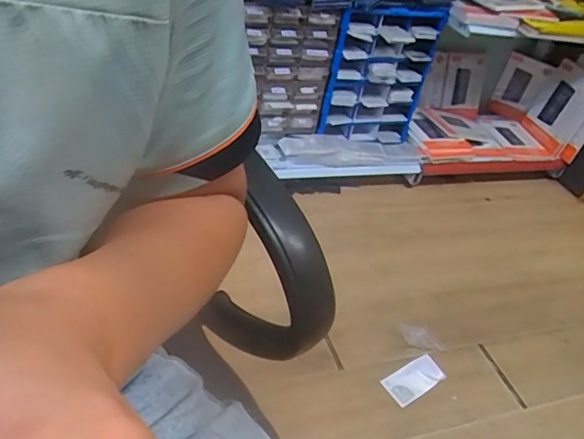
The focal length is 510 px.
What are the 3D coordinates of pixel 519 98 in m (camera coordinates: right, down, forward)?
(1.076, -0.574, 2.421)

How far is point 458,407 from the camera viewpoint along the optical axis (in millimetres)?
1124

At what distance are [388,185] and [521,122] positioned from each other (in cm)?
72.3

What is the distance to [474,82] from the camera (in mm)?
2234

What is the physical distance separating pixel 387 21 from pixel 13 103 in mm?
1669

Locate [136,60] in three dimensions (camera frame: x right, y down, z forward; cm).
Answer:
(-7.1, -7.2, 23.0)

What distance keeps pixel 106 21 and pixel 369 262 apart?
1386 millimetres

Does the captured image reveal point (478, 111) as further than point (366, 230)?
Yes

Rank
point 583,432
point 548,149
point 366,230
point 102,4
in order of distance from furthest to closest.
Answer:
1. point 548,149
2. point 366,230
3. point 583,432
4. point 102,4

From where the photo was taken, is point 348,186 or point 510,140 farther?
point 510,140

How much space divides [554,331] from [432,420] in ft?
1.521

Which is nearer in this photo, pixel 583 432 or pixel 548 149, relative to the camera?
pixel 583 432

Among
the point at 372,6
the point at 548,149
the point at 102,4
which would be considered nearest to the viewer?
the point at 102,4

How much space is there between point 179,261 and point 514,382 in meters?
1.166

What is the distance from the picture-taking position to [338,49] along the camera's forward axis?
5.180 ft

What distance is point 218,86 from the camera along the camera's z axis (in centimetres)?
30.3

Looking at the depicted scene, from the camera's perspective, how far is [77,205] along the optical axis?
24.6 cm

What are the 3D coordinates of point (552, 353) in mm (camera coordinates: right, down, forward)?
(644, 332, 1271)

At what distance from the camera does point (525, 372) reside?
123.8 centimetres

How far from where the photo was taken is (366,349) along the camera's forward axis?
1249 millimetres

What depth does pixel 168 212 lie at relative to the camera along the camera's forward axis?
1.012ft

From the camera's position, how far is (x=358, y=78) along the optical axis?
66.85 inches

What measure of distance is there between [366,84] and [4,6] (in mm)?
1614
